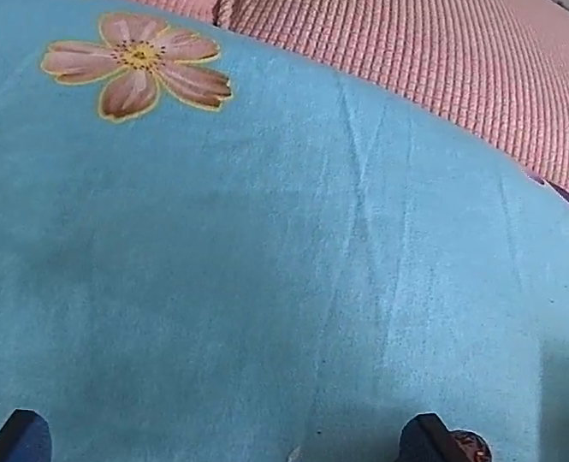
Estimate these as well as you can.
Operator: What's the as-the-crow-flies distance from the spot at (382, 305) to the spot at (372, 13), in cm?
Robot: about 25.2 cm
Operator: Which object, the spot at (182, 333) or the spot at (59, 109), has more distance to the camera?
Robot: the spot at (59, 109)
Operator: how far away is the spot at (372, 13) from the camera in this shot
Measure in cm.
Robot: about 35.9 cm
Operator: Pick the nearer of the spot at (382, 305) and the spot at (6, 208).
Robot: the spot at (6, 208)
